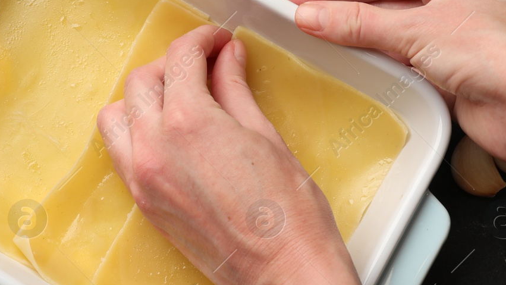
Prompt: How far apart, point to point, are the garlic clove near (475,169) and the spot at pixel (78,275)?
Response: 0.217 m

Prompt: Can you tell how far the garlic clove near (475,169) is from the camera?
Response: 0.440 m

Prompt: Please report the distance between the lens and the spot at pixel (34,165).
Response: 0.396 m

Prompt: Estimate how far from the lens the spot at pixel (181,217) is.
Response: 0.363 m

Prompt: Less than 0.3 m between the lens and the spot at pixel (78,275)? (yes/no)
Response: No

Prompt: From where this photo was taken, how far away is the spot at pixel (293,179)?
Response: 0.357 m

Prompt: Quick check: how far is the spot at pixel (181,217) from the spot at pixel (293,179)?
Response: 0.051 m

